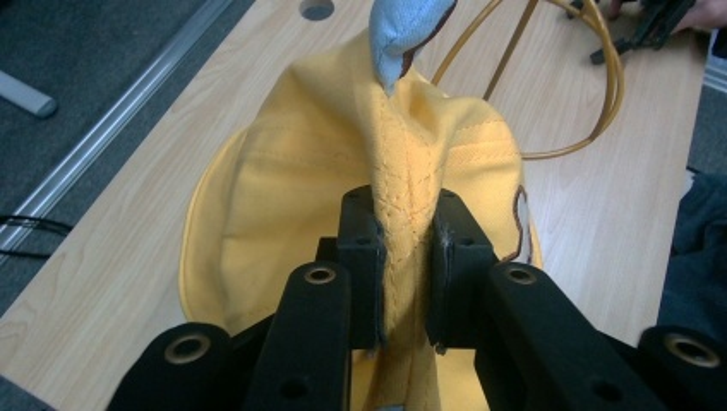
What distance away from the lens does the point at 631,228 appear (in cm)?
41.0

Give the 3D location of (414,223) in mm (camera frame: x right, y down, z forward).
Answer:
(12, 4, 92)

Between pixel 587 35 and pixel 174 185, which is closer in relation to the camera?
pixel 174 185

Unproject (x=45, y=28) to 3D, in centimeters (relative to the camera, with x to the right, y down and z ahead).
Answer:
(-115.5, -64.6, 134.3)

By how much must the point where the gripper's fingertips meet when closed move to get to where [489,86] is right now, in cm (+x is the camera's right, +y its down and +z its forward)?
(15.2, -15.6, 36.5)

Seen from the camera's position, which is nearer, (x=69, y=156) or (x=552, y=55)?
(x=552, y=55)

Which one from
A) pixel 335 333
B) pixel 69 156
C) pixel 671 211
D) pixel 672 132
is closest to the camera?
pixel 335 333

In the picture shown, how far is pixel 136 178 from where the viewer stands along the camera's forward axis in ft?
1.416

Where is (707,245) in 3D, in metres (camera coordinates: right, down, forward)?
(0.407, 0.047, 0.437)

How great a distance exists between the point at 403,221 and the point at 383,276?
1.4 cm

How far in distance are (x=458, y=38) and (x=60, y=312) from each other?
0.568 m

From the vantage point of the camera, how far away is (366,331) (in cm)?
8.2

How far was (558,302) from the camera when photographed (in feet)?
0.214

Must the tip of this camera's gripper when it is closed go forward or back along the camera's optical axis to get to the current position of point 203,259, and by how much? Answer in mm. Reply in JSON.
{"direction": "forward", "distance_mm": 125}

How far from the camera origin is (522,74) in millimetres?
486

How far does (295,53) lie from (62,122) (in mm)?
1126

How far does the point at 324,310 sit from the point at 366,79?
6.7 centimetres

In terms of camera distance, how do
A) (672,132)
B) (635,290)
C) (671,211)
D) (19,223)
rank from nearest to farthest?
(635,290) < (671,211) < (672,132) < (19,223)

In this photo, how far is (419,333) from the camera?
0.092 m

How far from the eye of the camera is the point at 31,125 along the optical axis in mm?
1190

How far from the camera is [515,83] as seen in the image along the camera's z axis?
480 millimetres

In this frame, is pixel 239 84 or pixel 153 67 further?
pixel 153 67

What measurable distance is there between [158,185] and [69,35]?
1.361 metres

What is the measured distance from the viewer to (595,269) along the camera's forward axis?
393 mm

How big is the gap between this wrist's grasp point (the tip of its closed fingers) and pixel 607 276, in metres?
0.380

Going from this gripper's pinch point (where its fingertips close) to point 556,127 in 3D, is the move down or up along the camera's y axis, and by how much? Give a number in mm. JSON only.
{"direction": "up", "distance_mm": 99}

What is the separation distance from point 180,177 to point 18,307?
0.669 feet
